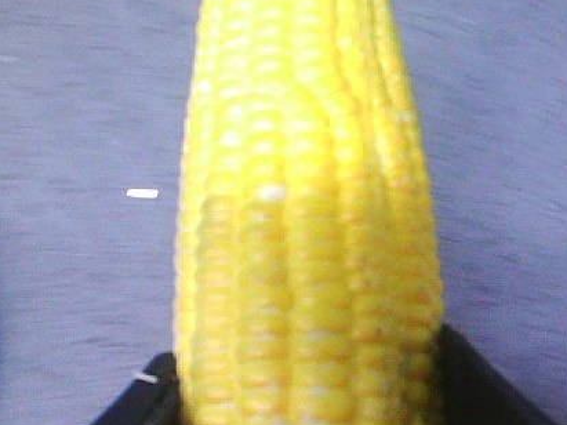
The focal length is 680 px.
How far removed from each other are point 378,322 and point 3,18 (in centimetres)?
27.0

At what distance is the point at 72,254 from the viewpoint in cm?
27.1

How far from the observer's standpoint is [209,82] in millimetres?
112

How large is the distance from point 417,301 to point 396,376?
0.012 m

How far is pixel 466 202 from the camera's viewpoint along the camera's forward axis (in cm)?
28.4

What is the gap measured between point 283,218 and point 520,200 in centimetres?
21.5

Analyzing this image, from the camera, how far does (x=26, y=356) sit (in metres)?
0.258

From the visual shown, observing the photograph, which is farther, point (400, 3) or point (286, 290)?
point (400, 3)

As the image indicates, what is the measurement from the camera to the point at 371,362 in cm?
9.1

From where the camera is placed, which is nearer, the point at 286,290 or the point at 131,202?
the point at 286,290

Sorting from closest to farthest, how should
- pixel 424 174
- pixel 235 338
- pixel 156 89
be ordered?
pixel 235 338
pixel 424 174
pixel 156 89

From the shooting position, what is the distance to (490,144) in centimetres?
29.3

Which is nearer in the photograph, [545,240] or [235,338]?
[235,338]

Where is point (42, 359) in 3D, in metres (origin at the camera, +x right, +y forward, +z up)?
(-0.090, 0.258, -0.055)

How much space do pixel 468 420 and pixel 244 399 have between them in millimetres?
30

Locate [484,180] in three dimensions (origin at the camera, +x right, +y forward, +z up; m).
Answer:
(0.086, 0.288, 0.014)

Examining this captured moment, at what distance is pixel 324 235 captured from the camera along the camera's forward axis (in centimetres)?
9.4

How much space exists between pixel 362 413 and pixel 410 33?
25.1 centimetres

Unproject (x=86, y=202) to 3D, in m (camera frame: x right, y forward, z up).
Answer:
(-0.080, 0.278, 0.004)

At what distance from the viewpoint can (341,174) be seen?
99 mm

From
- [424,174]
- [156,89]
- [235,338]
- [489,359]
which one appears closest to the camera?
[235,338]

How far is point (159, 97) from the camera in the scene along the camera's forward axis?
11.62 inches

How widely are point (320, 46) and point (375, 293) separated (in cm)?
4.1
